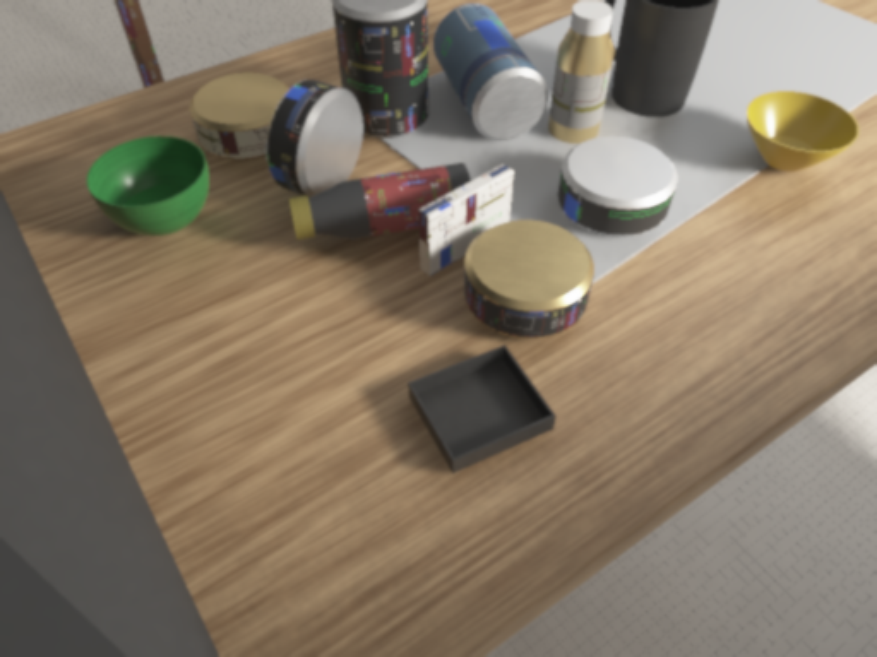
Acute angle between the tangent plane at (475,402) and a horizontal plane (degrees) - 0 degrees
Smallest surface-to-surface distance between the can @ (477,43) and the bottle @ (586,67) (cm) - 0.5 cm
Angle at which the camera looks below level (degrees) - 49 degrees
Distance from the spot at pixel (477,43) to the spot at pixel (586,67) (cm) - 9.7 cm
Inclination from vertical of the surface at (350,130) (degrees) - 0 degrees
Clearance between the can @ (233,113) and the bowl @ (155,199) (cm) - 3.4 cm
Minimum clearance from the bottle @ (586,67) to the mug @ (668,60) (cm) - 3.1 cm
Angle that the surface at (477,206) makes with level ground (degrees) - 90 degrees
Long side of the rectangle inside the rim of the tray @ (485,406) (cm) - 6.4 cm
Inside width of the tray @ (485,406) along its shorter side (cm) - 5.7 cm
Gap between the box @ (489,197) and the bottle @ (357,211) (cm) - 0.6 cm
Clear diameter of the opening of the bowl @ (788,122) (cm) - 8.2 cm
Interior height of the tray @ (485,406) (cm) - 1.3 cm
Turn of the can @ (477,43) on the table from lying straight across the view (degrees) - 73 degrees
